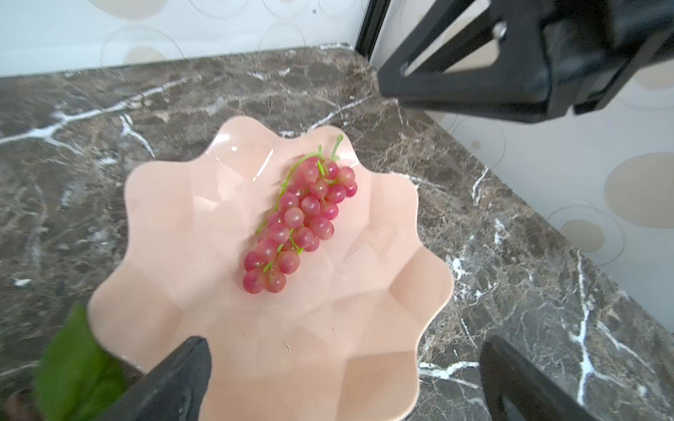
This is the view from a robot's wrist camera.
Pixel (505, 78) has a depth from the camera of 11 centimeters.
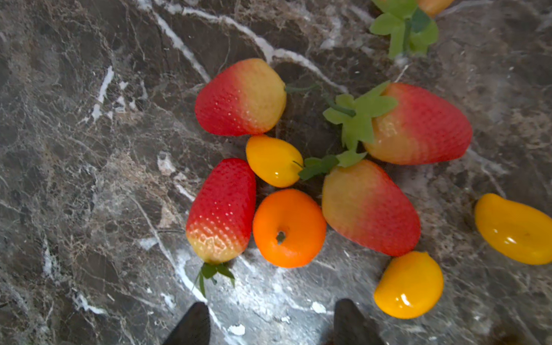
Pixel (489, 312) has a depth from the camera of 15 centimeters.
